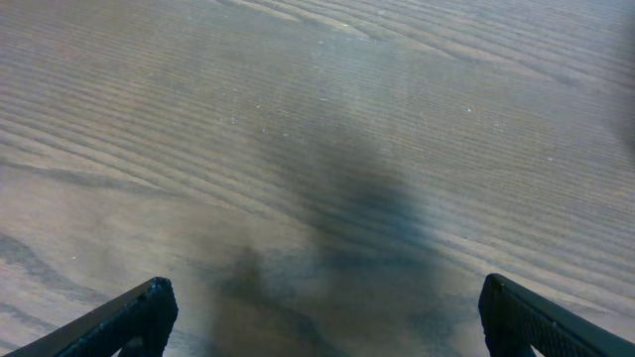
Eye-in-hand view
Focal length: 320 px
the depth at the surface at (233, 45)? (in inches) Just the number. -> 10
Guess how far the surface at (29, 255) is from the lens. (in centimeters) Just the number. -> 17
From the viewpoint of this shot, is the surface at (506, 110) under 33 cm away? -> Yes.
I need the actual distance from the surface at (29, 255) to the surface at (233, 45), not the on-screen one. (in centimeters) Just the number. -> 20
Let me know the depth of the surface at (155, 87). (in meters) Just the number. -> 0.23
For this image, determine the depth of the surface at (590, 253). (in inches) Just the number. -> 8
